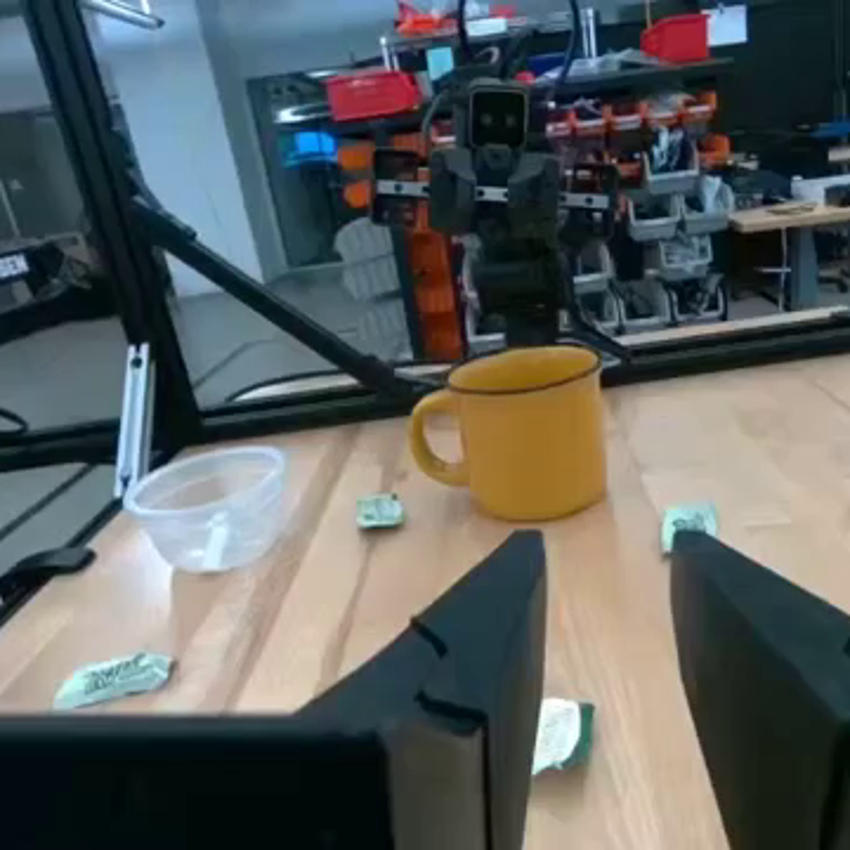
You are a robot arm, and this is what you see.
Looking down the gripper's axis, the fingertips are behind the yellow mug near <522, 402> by 35.6 centimetres.
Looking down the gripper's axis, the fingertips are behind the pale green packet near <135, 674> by 23.5 centimetres.
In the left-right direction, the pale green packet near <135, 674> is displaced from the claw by 21.7 centimetres to the left.
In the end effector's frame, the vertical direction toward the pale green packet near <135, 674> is down.
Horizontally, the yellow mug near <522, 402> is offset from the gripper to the left.
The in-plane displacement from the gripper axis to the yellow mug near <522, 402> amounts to 1.5 centimetres to the left and 9.4 centimetres down.
